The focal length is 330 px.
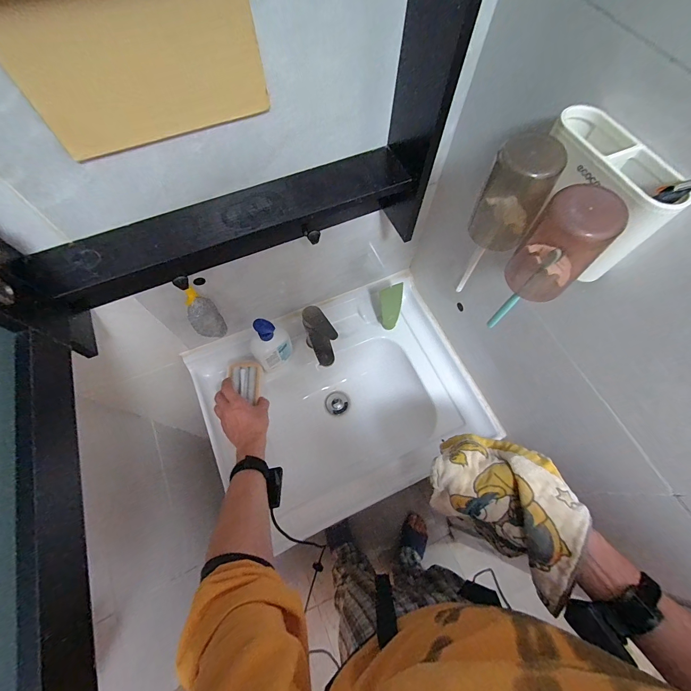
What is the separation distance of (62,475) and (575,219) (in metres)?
0.531

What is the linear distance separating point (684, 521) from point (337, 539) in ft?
3.778

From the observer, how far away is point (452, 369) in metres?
0.805

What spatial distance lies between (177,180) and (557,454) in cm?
74.9

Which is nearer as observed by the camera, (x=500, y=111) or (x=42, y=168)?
(x=42, y=168)

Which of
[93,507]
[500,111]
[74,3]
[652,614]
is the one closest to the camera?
[74,3]

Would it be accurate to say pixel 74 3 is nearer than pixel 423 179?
Yes

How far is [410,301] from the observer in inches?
34.39

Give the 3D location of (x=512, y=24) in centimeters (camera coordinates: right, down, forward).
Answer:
(19.8, -38.1, 38.7)

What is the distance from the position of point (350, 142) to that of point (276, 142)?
10.5cm

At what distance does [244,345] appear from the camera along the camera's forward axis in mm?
799

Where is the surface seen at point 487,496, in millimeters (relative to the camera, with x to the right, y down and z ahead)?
(203, 216, 467)

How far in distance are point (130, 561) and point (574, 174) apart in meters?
0.986

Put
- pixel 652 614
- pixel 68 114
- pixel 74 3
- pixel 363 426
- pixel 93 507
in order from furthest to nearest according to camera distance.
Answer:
pixel 363 426
pixel 93 507
pixel 652 614
pixel 68 114
pixel 74 3

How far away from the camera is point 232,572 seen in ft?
1.195

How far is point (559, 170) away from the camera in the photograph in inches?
12.49

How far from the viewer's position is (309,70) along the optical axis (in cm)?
37.1

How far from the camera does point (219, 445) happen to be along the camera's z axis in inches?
28.34

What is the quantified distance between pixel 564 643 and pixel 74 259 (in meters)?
0.687

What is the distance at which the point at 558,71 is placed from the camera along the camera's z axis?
1.221 feet

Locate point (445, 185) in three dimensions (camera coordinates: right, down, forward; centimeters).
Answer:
(18.9, -30.1, 61.5)

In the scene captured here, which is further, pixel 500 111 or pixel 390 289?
pixel 390 289

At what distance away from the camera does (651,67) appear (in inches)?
11.41
